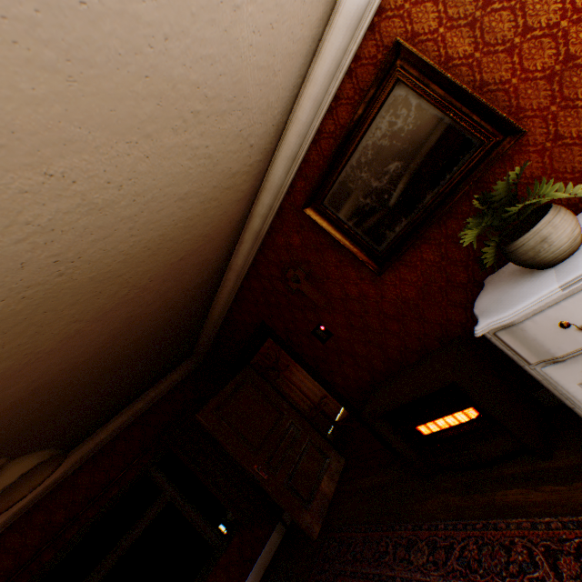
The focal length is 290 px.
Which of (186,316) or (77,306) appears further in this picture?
(186,316)

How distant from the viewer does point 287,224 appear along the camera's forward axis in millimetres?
3045

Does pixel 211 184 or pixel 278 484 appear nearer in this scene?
pixel 211 184

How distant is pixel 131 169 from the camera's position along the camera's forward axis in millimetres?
1577

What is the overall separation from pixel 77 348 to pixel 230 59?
240 centimetres

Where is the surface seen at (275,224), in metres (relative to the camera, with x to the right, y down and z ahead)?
(-0.17, -0.72, 3.14)

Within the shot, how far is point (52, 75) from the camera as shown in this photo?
3.41 feet

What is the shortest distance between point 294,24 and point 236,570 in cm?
613

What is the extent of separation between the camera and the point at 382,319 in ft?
9.71

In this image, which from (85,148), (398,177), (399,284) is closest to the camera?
(85,148)

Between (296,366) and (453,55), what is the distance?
5794mm

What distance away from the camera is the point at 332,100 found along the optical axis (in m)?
2.26

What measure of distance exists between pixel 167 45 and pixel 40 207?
0.93 metres

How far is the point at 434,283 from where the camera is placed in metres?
2.50

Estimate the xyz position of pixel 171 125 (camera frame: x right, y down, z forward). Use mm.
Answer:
(-649, -895, 1578)

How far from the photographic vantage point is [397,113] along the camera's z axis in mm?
2053

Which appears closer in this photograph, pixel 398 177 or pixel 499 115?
pixel 499 115

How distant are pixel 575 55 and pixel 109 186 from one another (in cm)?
255

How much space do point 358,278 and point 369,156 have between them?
1.11m

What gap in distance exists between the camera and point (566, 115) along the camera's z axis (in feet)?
5.39

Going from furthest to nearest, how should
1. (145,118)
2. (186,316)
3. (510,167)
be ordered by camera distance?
1. (186,316)
2. (510,167)
3. (145,118)

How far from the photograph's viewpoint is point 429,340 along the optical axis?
109 inches

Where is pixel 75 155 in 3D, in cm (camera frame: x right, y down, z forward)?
(-96, -60, 129)
